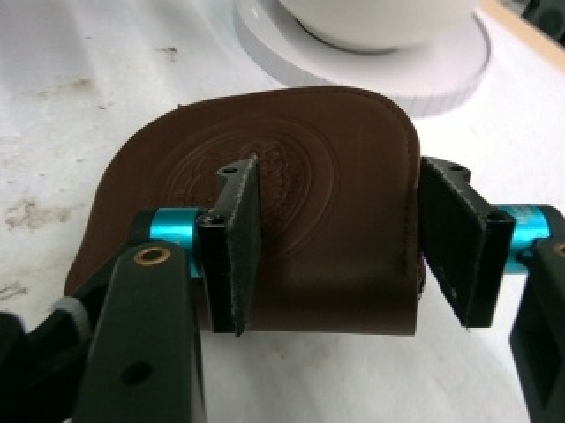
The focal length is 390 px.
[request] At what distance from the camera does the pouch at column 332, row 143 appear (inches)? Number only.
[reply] 4.5
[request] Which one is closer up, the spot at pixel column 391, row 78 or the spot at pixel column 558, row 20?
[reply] spot at pixel column 391, row 78
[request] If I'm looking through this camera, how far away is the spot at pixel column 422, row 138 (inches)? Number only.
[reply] 7.9
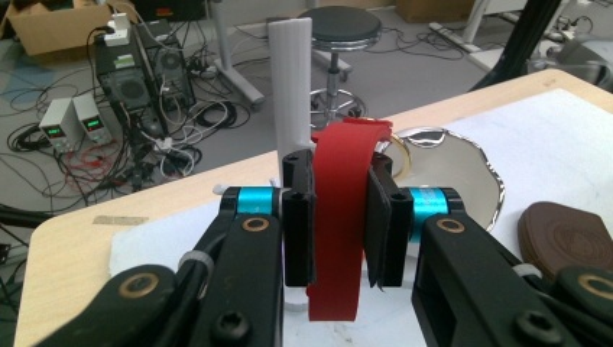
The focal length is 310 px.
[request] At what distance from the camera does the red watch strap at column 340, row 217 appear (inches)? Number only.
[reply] 3.9
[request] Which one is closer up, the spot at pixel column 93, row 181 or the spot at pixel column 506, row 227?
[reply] spot at pixel column 506, row 227
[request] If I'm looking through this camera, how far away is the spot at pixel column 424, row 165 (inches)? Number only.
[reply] 13.8
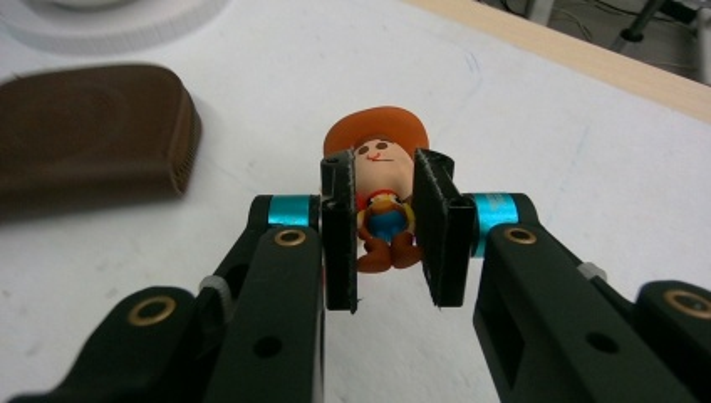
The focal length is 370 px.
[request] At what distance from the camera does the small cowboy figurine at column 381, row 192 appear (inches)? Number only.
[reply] 4.6
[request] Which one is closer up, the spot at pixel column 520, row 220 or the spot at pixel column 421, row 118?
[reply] spot at pixel column 520, row 220
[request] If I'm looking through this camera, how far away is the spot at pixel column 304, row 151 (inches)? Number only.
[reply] 8.0
